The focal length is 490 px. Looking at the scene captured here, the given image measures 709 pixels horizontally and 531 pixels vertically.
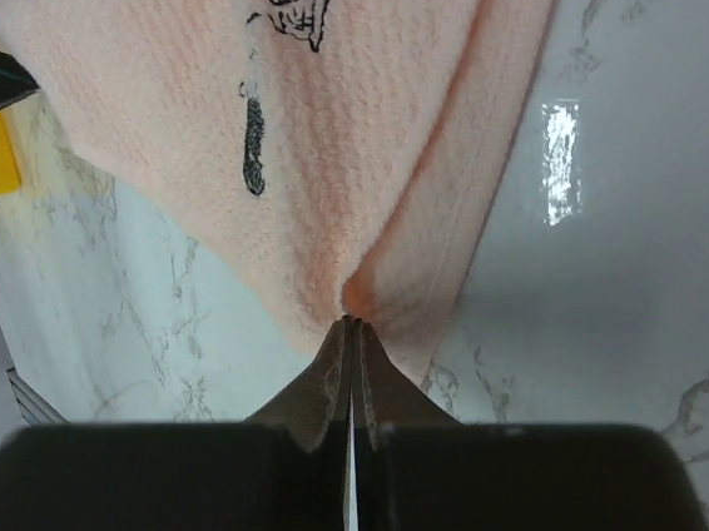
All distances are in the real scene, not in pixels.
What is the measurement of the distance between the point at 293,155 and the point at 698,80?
0.312 ft

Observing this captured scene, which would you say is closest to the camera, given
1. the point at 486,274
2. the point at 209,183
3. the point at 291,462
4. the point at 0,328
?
the point at 291,462

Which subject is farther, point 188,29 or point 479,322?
point 188,29

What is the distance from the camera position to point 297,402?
3.38 inches

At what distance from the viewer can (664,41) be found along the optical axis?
0.085 meters

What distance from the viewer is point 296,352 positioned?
0.630 feet

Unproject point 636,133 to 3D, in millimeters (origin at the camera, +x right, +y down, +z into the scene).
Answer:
(54, -25, 93)

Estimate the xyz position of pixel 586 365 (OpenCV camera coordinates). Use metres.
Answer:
(0.054, 0.023, 0.113)

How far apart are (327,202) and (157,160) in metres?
0.085

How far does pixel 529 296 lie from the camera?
0.388 ft

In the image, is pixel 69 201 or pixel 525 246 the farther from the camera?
pixel 69 201

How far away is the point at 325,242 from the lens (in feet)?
0.483

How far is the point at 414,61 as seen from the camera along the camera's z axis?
116 millimetres

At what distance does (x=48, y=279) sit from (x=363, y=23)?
0.388 m

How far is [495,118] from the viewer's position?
11.0 centimetres

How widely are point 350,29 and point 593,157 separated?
66 millimetres

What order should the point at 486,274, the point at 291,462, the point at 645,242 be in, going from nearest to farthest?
the point at 291,462 < the point at 645,242 < the point at 486,274

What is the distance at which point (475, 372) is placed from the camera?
0.136m

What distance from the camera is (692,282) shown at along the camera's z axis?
0.307ft

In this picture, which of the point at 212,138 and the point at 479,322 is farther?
the point at 212,138

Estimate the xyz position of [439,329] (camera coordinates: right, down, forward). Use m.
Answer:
(0.024, 0.018, 0.140)

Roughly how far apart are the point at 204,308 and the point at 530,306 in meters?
0.161

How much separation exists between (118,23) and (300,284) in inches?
4.30
